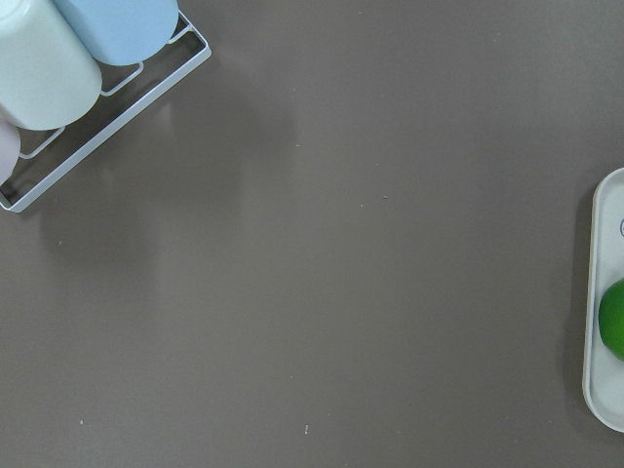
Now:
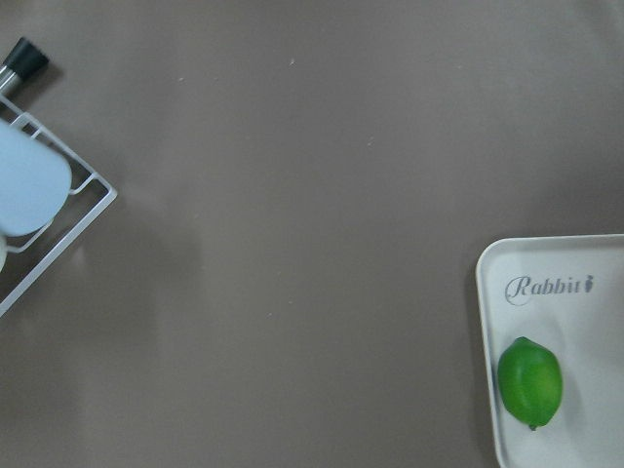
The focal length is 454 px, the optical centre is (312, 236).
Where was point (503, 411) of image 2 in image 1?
[598, 346]
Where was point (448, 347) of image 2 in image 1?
[547, 271]
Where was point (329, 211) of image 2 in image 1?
[440, 105]
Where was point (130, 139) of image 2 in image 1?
out of view
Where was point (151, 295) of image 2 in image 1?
[237, 165]
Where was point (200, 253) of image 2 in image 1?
[294, 129]
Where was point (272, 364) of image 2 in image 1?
[356, 256]
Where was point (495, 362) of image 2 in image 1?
[599, 294]
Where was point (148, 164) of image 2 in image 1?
[250, 24]
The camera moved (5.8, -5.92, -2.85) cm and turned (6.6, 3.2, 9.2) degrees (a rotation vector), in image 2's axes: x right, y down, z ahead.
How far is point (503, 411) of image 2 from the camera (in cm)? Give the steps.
Match in image 1: (598, 346)
Lens distortion: small
Without the rotation = (598, 346) rotated by (-6.6, -3.2, -9.2) degrees = (589, 352)
Disparity in x = 589 − 503 = 86 px
Pixels from centre = 589 − 312 = 277 px
Depth = (focal length × move right − pixels from centre × move ahead) ÷ disparity = (454 × 5.8 − 277 × (-2.85)) ÷ 86 = (2633.2 − (-789.45)) ÷ 86 = 3422.65 ÷ 86 = 39.8 cm
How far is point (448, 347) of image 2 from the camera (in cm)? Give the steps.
Match in image 1: (547, 271)
Lens distortion: small
Without the rotation = (547, 271) rotated by (-6.6, -3.2, -9.2) degrees = (525, 287)
Disparity in x = 525 − 448 = 77 px
Pixels from centre = 525 − 312 = 213 px
Depth = (focal length × move right − pixels from centre × move ahead) ÷ disparity = (454 × 5.8 − 213 × (-2.85)) ÷ 77 = (2633.2 − (-607.05)) ÷ 77 = 3240.25 ÷ 77 = 42.1 cm
